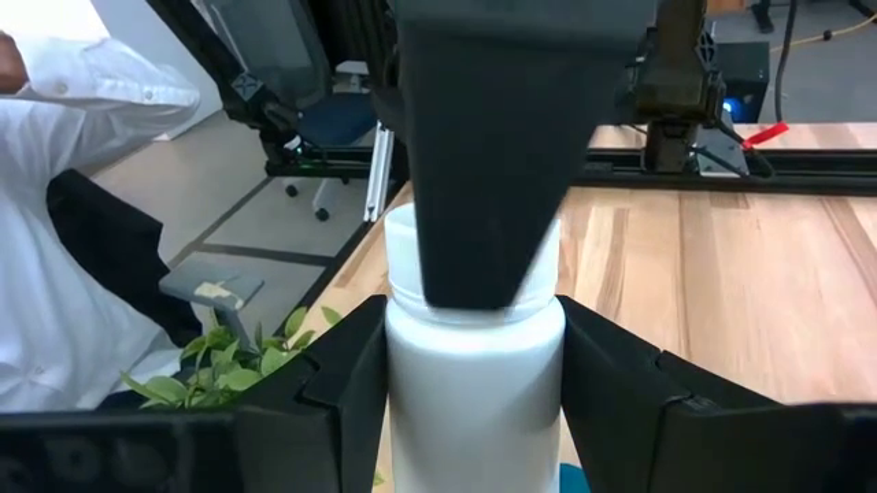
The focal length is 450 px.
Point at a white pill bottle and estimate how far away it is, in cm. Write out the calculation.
Position in the image: (476, 360)
Edges: (388, 348), (561, 348)
Size in the image = 561 - 388 = 173 px
Physical size ~ 3.3 cm
Depth = focal length * physical size / size in the image = 450 * 3.3 / 173 = 8.6 cm
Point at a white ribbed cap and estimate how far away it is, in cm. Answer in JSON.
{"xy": [535, 296], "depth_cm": 8.1}
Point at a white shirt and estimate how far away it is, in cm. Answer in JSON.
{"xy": [52, 323], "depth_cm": 69.8}
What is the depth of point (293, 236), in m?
2.152
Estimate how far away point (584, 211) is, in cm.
54.6
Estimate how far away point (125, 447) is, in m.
0.033
